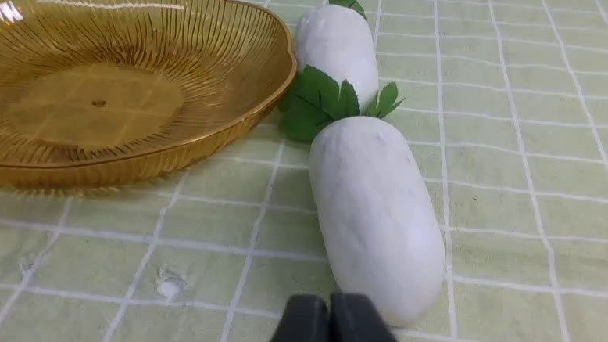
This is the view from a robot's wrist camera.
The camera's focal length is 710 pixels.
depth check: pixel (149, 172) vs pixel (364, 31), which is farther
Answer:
Pixel (364, 31)
